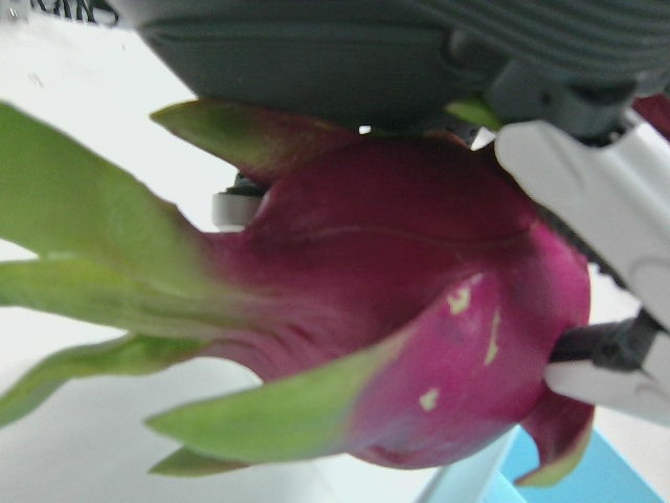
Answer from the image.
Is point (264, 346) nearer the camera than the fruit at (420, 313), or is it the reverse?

the fruit at (420, 313)

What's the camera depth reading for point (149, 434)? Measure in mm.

297 millimeters

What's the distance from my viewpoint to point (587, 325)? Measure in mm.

118 millimeters

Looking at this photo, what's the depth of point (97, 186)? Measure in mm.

92 millimeters

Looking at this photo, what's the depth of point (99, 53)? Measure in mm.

533 millimeters

